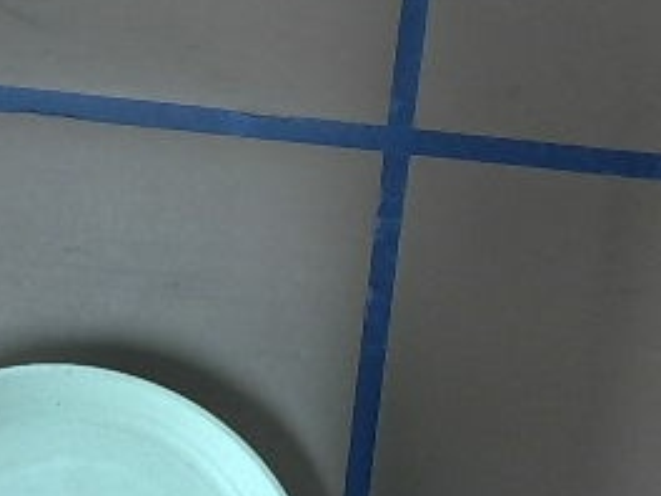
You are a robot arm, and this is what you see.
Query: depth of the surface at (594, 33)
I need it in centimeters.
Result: 43.4
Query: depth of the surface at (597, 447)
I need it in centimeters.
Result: 45.7
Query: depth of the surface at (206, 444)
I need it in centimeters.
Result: 44.4
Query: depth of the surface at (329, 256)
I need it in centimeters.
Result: 44.8
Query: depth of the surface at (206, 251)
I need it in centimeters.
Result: 44.8
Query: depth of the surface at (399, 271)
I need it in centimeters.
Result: 44.8
